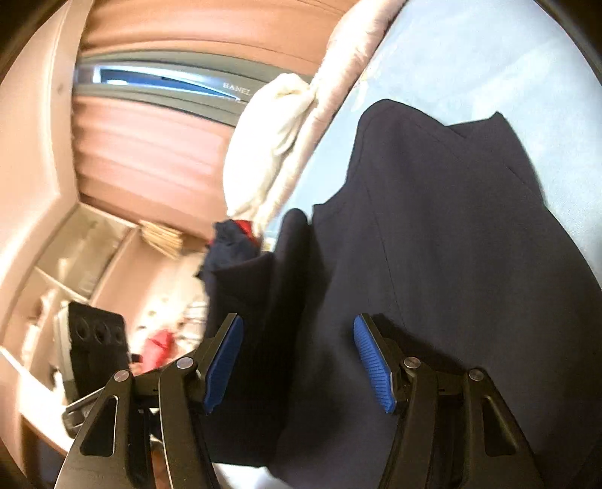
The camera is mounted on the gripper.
**Question:** Is the gap between the camera and the point at (117, 243) smaller than 2 feet? Answer yes or no.
**Answer:** no

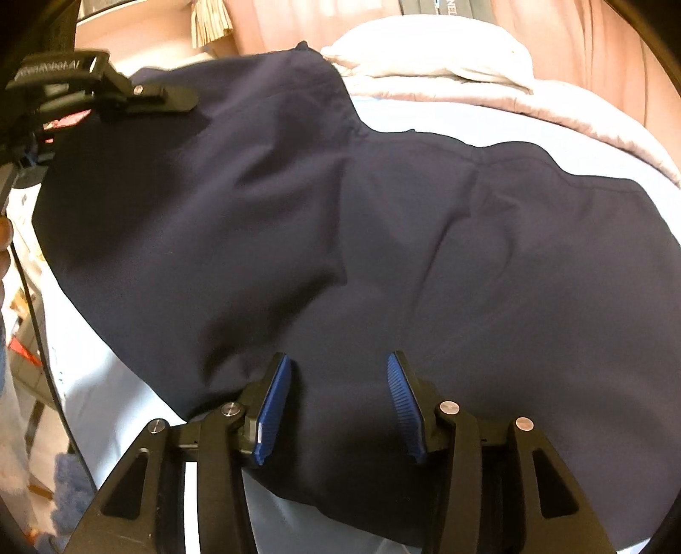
**Question:** Is the gap between the camera and the point at (291, 475) smaller than 0.2 feet? Answer yes or no.
**Answer:** no

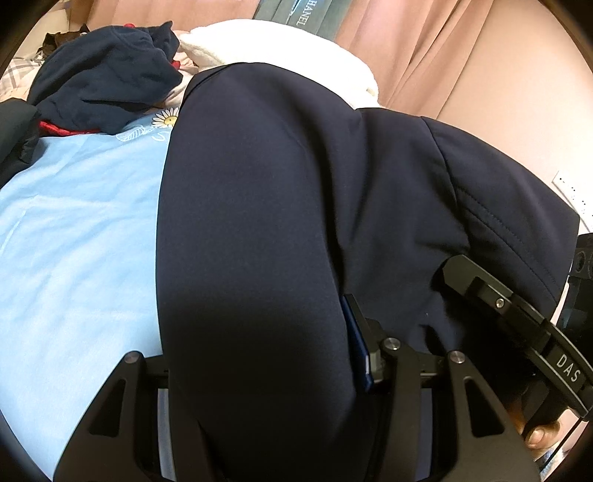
**Question:** Is the gap between the camera and the point at (143, 225) smaller than 0.4 feet? Answer yes or no.
**Answer:** no

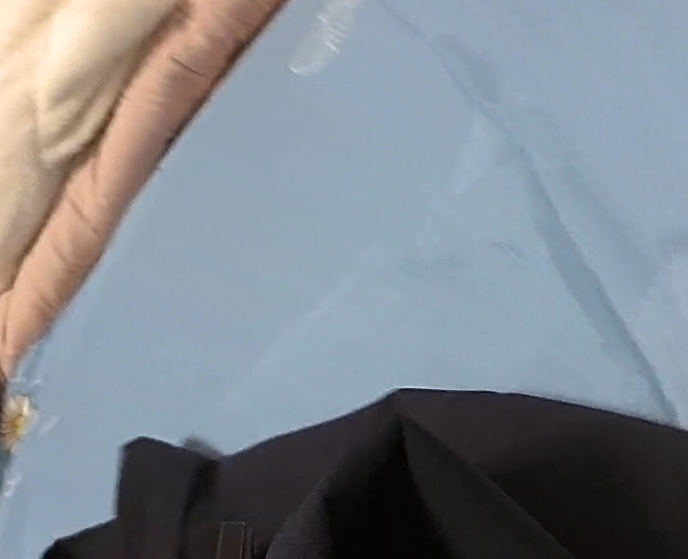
**Question:** Is the gap between the camera and the point at (365, 288) smaller than 2 feet? Answer yes or no.
**Answer:** yes

